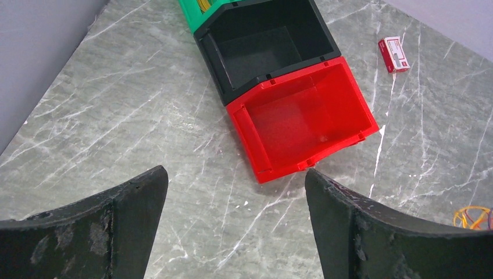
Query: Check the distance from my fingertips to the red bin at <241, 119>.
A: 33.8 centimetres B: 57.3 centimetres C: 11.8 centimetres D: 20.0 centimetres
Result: D
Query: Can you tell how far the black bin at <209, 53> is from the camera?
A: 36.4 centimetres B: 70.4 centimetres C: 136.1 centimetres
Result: A
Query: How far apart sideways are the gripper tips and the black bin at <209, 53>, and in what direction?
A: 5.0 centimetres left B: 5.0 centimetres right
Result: A
